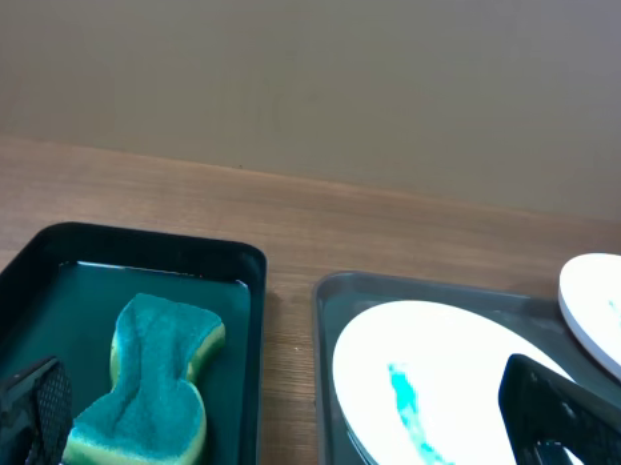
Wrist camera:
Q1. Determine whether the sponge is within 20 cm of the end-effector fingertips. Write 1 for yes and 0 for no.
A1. 1

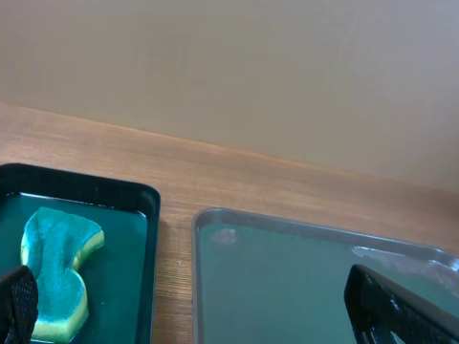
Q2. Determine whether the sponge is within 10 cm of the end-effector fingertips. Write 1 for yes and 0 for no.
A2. 0

